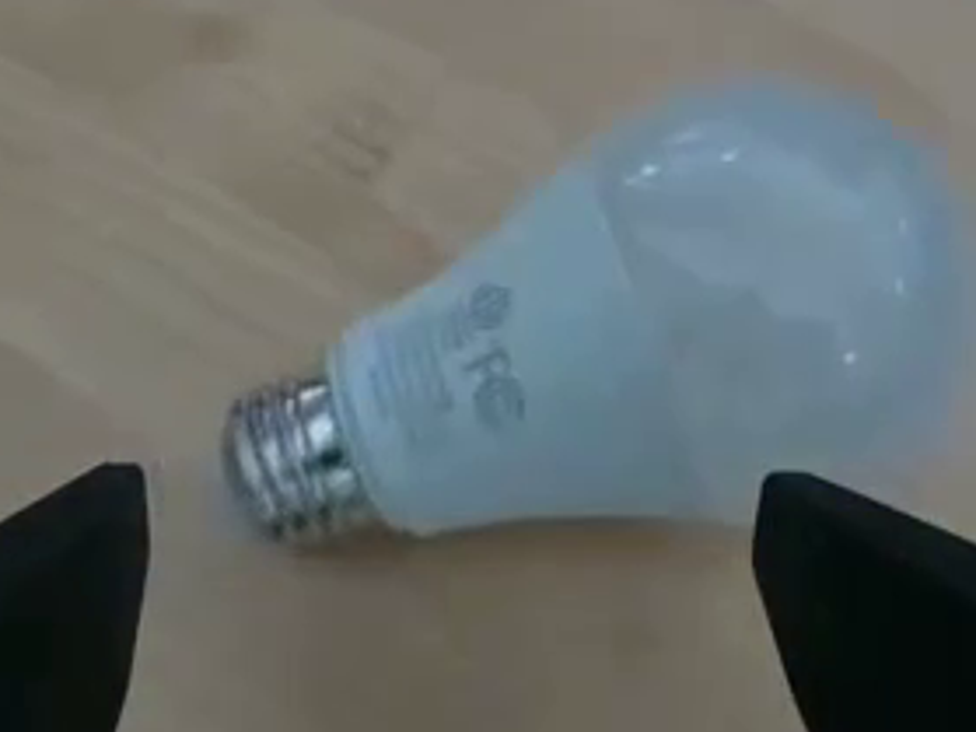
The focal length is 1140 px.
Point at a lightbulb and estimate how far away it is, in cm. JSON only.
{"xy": [561, 425], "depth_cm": 15.6}
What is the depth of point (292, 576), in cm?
17.5
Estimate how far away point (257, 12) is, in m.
0.212
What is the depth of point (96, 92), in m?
0.209
